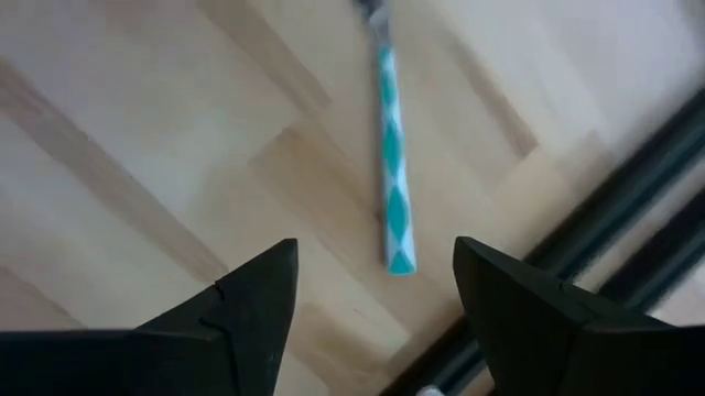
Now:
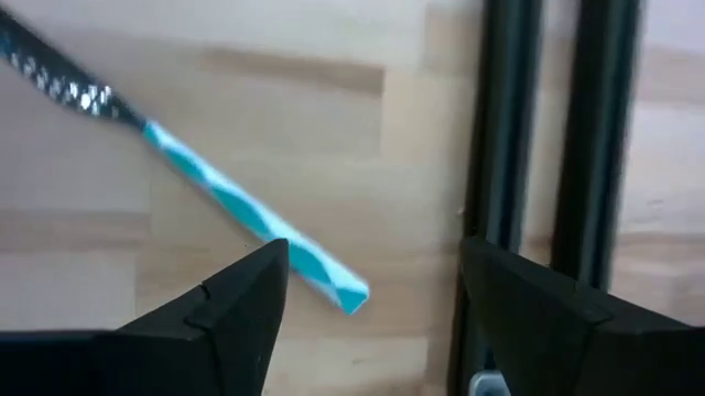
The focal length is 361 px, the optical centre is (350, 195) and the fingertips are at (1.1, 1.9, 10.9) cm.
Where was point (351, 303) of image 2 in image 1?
[398, 267]
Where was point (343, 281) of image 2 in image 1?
[406, 247]
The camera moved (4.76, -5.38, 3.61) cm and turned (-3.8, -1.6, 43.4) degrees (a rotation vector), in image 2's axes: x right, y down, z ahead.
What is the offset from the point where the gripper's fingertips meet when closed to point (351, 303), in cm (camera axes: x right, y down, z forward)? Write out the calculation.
In image 1: (398, 267)
Lens distortion: small
Without the rotation = (398, 267) rotated by (3.8, 1.6, -43.4) degrees = (435, 189)
Disparity in y = 189 - 303 = -114 px
Pixels from centre = 189 - 195 = -6 px
Depth = (focal length × move down - pixels from centre × move ahead) / disparity = (361 × (-5.38) - (-6) × 3.61) / (-114) = (-1942.18 - (-21.66)) / (-114) = -1920.52 / (-114) = 16.8 cm
Right of the camera = (x - centre x) × depth / focal length = (351 - 350) × 16.8 / 361 = 0.0 cm
Down from the camera = (y - centre y) × depth / focal length = (303 - 195) × 16.8 / 361 = 5.0 cm
From the fingertips = (right, down, depth) - fingertips = (0.0, 5.0, 16.8) - (1.1, 1.9, 10.9) = (-1.1, 3.1, 5.9) cm
Between the fingers? no
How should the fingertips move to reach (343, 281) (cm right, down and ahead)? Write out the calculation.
In image 1: (406, 247)
Lens distortion: small
Without the rotation = (406, 247) rotated by (3.8, 1.6, -43.4) degrees = (427, 169)
Disparity in y = 169 - 281 = -112 px
Pixels from centre = 169 - 195 = -26 px
Depth = (focal length × move down - pixels from centre × move ahead) / disparity = (361 × (-5.38) - (-26) × 3.61) / (-112) = (-1942.18 - (-93.86)) / (-112) = -1848.32 / (-112) = 16.5 cm
Right of the camera = (x - centre x) × depth / focal length = (343 - 350) × 16.5 / 361 = -0.3 cm
Down from the camera = (y - centre y) × depth / focal length = (281 - 195) × 16.5 / 361 = 3.9 cm
From the fingertips = (right, down, depth) - fingertips = (-0.3, 3.9, 16.5) - (1.1, 1.9, 10.9) = (-1.4, 2.0, 5.6) cm
Between the fingers? no
